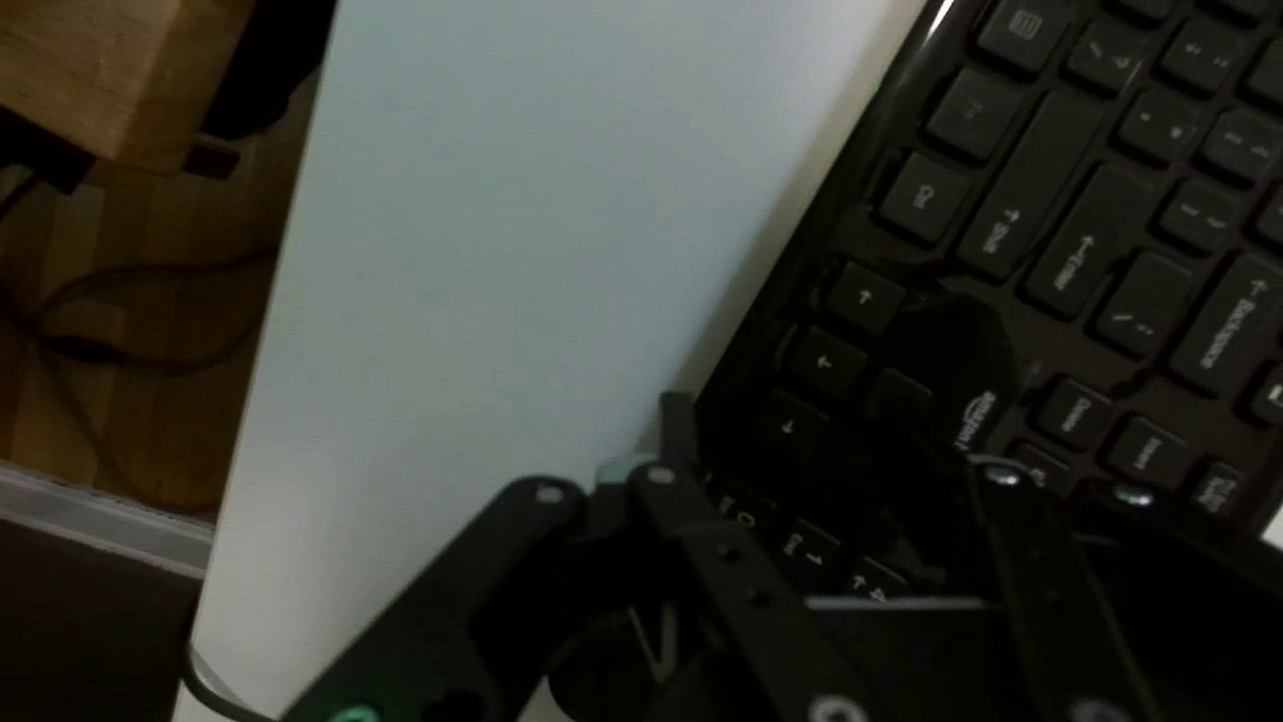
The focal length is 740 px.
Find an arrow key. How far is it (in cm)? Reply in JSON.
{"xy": [790, 422], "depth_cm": 19.1}
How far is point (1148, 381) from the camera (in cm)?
18.1
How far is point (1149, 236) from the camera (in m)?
0.180
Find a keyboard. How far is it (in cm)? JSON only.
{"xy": [1053, 176], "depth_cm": 18.1}
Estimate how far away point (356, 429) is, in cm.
22.0
